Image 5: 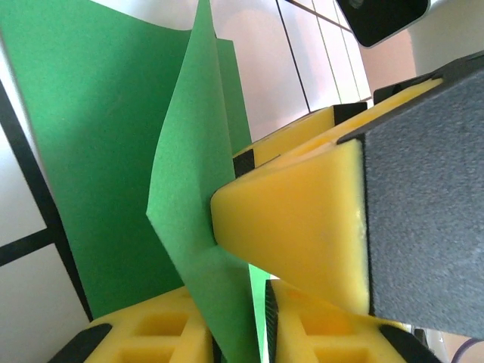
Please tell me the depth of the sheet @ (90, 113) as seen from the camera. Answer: about 8.7 cm
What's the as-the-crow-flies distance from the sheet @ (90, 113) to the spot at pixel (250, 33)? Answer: about 12.4 cm
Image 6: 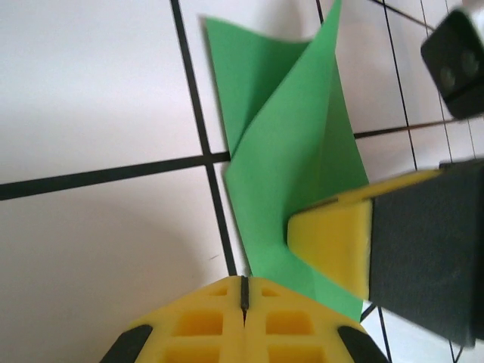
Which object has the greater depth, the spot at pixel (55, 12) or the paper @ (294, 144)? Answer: the paper @ (294, 144)
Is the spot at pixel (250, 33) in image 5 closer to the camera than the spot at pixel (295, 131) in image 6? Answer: no
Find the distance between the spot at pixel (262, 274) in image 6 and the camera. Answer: about 12.2 cm
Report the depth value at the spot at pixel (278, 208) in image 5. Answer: about 6.3 cm
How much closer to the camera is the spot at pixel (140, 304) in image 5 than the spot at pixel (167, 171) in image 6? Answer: 2.7 cm
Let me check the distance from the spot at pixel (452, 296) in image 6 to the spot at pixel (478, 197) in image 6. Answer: about 3.2 cm
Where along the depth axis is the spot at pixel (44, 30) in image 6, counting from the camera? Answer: about 8.1 cm
